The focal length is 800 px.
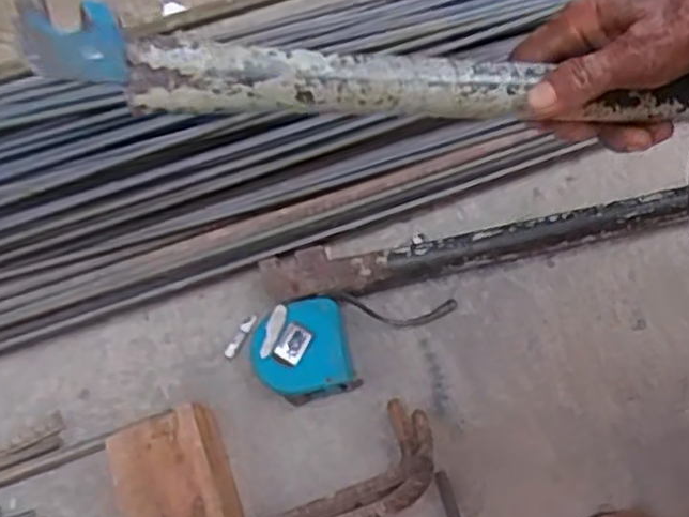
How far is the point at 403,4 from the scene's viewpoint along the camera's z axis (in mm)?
754

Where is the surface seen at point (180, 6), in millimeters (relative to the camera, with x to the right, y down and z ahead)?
(-153, -246, 845)

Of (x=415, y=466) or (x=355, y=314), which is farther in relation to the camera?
(x=355, y=314)

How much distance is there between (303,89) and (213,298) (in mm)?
382

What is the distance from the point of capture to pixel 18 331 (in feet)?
2.434

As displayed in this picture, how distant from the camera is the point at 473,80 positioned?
418 millimetres

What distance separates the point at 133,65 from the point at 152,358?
1.283 ft

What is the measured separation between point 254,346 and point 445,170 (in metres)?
0.220

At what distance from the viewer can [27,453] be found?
2.381ft

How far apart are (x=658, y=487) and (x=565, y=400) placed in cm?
10.4

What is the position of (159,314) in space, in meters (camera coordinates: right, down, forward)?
(-0.155, 0.049, 0.752)

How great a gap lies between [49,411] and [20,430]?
0.084ft

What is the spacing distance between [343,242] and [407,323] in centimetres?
9.4

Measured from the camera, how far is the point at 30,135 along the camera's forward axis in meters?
0.762

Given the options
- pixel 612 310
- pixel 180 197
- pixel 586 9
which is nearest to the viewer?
pixel 586 9

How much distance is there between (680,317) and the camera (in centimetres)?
64.6

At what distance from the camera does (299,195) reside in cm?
74.6

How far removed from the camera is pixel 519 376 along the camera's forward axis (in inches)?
26.39

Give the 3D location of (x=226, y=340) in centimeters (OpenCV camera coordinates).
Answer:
(-9.6, 7.1, 72.7)

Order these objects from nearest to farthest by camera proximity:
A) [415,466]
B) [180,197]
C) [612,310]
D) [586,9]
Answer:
[586,9] < [415,466] < [612,310] < [180,197]

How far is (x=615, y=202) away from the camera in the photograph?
2.208 ft

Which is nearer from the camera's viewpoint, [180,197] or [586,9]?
[586,9]

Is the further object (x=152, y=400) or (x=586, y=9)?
(x=152, y=400)
